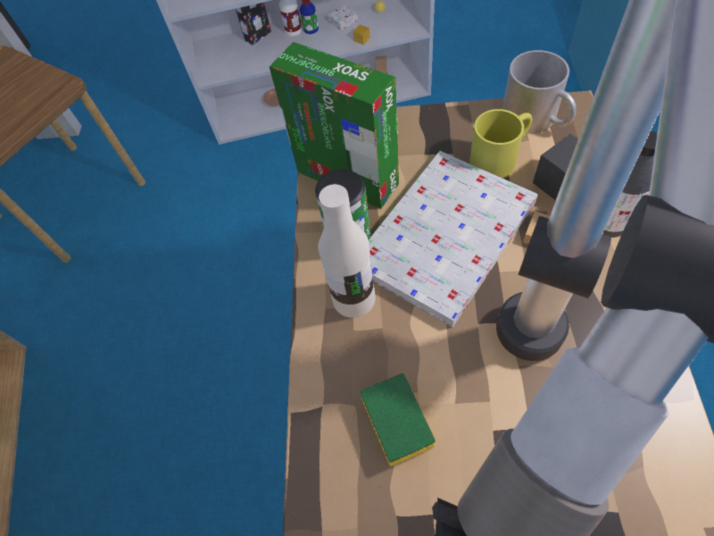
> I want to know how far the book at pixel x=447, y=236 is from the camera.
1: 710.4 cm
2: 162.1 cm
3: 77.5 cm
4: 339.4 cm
3: 77.5 cm
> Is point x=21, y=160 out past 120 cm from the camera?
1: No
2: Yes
2: Yes
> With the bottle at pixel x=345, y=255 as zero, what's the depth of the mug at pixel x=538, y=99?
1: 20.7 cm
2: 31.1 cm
1: 20.7 cm
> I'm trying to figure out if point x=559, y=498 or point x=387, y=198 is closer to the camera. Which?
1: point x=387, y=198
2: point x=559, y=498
2: point x=559, y=498
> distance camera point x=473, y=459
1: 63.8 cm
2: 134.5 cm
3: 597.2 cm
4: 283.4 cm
1: 63.8 cm
